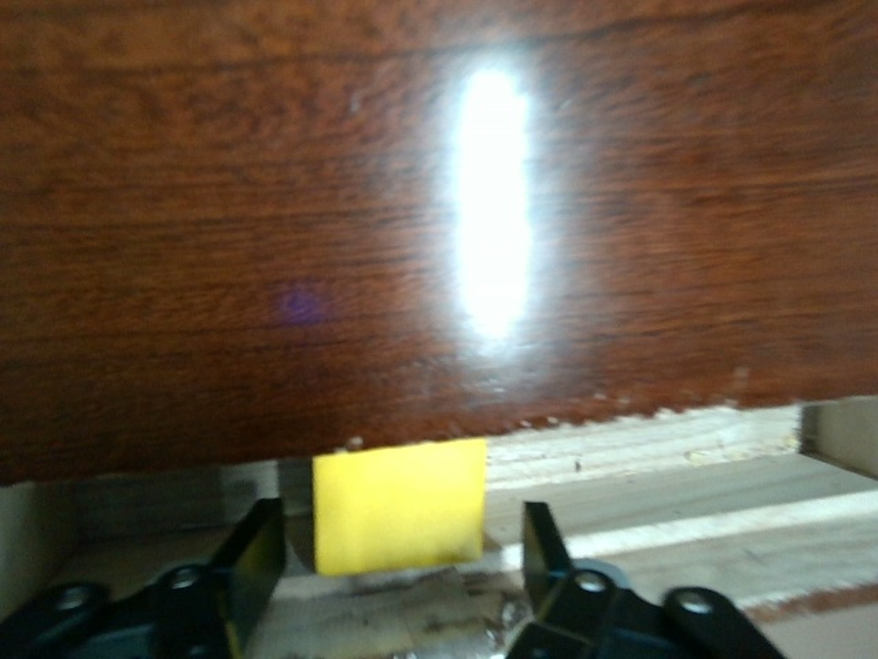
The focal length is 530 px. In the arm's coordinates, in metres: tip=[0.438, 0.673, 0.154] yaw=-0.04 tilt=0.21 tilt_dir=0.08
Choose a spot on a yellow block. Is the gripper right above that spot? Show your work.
Yellow block: pixel (394, 508)
Where the gripper would land: (407, 525)
Offset right in the image ≈ -0.004 m
Offset up in the image ≈ 0.010 m
Image right, in the arm's axes = (cos(yaw), sin(yaw)) = (cos(-0.04), sin(-0.04)) = (0.999, -0.040)
Image up, in the arm's axes = (-sin(yaw), cos(yaw)) = (0.040, 0.999)
Move = offset right · image right + offset up · image up = -0.004 · (0.999, -0.040) + 0.010 · (0.040, 0.999) = (-0.004, 0.010) m
Target = tip + move = (0.438, 0.673) + (-0.004, 0.010) = (0.434, 0.683) m
Distance to move = √((-0.004)² + 0.010²) = 0.011 m
Lined up (within 0.02 m)? 0.011 < 0.02, so yes
